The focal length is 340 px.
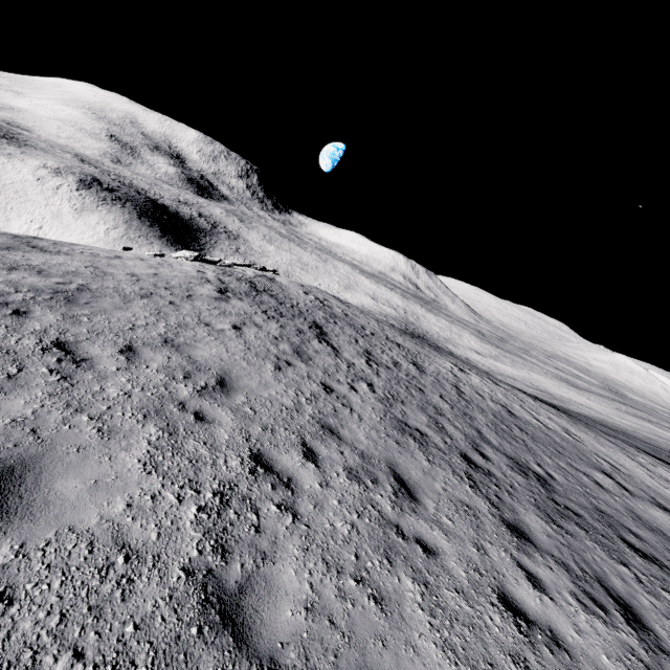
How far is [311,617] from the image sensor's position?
3.44 m

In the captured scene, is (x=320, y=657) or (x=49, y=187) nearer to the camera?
(x=320, y=657)

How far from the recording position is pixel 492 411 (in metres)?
14.3

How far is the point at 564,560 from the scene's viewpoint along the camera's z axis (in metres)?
6.28

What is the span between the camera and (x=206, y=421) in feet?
18.6

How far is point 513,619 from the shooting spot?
450cm

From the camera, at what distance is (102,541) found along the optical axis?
3271mm

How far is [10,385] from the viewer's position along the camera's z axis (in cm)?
461

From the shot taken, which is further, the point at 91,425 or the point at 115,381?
the point at 115,381

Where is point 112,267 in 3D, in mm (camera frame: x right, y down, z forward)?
(-7460, -2264, 11234)

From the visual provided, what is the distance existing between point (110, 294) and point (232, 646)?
8727mm

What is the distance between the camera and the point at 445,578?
4664 mm

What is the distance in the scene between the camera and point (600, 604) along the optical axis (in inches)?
218

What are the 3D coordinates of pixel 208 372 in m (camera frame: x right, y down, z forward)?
(-2.73, 0.81, 7.26)

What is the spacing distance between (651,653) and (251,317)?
12001 millimetres

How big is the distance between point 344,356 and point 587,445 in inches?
511

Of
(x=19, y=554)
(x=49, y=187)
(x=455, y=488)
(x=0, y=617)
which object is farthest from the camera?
(x=49, y=187)

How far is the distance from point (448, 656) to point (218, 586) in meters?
2.62

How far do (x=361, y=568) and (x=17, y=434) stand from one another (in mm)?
4467

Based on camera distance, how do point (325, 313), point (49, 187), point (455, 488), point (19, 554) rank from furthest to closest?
point (49, 187) > point (325, 313) > point (455, 488) > point (19, 554)

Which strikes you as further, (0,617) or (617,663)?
(617,663)

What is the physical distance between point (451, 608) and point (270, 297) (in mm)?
14611

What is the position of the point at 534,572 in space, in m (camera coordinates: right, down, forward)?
(3.33, 3.96, 5.60)
